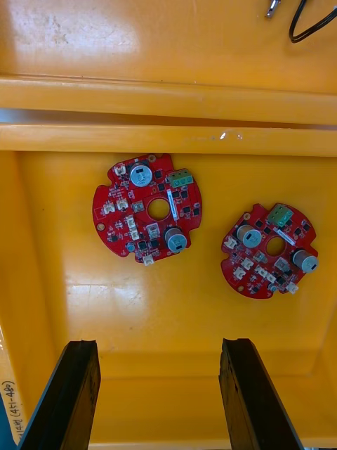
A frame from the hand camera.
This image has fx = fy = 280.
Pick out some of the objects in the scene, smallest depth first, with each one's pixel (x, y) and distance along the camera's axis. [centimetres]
1. yellow plastic bin: [220, 88], 20.3 cm
2. red circuit board: [122, 221], 22.5 cm
3. red circuit board: [254, 273], 24.8 cm

